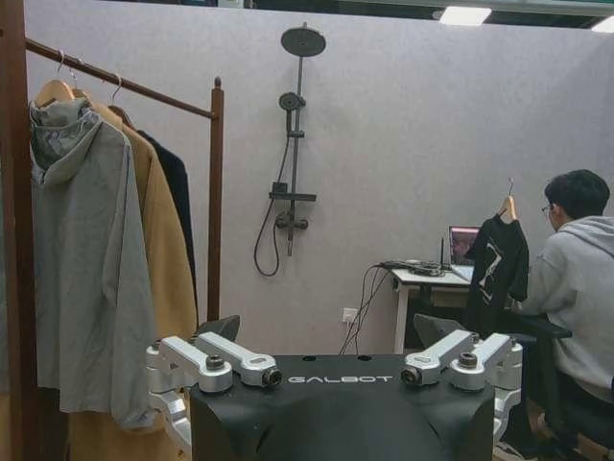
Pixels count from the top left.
farther one between the surface at 554,400 and the surface at 337,239	The surface at 337,239.
the surface at 217,47 depth value	2.28 meters.
the surface at 374,198 distance from viewpoint	2.36 meters.
estimated depth of the surface at 523,171	2.34 meters.
distance from camera to the surface at 492,199	2.36 meters.
